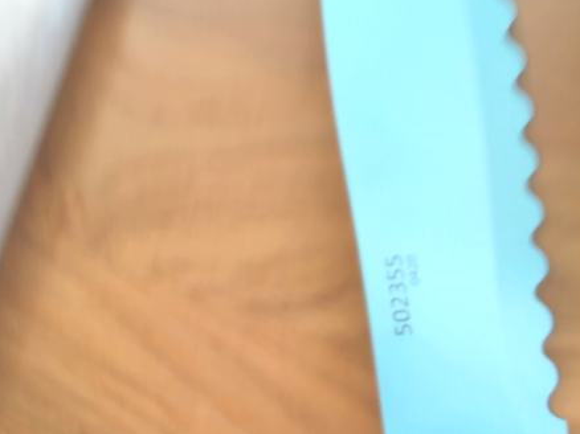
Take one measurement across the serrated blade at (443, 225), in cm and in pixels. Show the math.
True span: about 3.7 cm
Opposite edges: (356, 236), (542, 214)
Apparent span = sqrt((542 - 356)^2 + (236 - 214)^2) = 187 px
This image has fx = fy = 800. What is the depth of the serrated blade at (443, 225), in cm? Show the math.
Distance = focal length * true span / apparent span = 800 * 3.7 / 187 = 15.8 cm
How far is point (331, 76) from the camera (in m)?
0.16
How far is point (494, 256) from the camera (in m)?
0.15
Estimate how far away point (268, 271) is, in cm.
16.6
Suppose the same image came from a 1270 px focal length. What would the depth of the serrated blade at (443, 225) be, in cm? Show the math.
Distance = focal length * true span / apparent span = 1270 * 3.7 / 187 = 25.1 cm
